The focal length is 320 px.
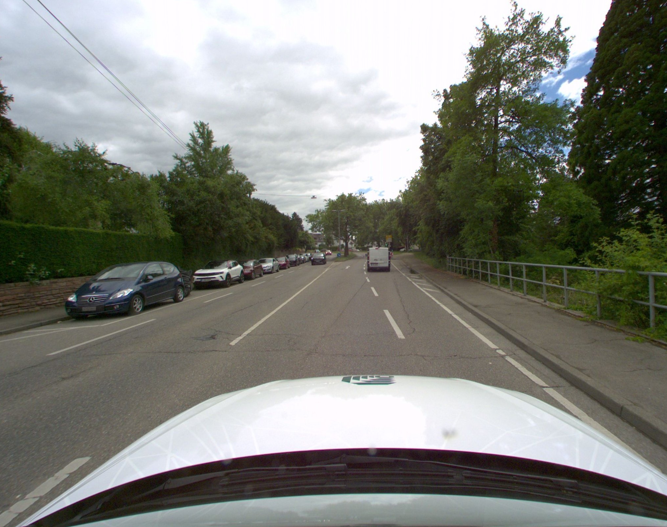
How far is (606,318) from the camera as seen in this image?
5.80 m

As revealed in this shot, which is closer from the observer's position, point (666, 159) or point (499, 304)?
point (499, 304)

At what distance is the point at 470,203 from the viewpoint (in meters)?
13.5

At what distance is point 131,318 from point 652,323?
1181 cm

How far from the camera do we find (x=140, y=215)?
57.0 feet

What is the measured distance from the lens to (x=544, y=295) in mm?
9180

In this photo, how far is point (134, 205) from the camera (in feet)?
56.3

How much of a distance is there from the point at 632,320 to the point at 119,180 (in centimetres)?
2105

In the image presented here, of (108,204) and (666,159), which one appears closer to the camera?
(108,204)

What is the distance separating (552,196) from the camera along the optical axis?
13.5 meters

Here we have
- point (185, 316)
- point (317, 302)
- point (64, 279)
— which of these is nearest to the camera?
point (185, 316)

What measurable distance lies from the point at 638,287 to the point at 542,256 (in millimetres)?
9723

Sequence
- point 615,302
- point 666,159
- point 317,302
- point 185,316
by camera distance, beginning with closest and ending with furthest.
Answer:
point 615,302 → point 185,316 → point 317,302 → point 666,159

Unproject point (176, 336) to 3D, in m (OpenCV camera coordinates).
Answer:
(-3.06, 1.41, 6.70)

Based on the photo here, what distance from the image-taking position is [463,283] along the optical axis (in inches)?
540

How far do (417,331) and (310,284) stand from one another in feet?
34.4

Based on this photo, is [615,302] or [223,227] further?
[223,227]

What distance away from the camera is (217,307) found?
415 inches

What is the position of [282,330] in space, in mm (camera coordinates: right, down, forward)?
(-1006, 1334, 6669)

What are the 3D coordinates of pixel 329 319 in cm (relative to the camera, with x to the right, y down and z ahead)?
(-5, 129, 756)

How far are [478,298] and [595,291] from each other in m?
3.57

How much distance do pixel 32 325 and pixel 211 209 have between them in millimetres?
12877

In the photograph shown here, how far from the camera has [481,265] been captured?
1480 centimetres
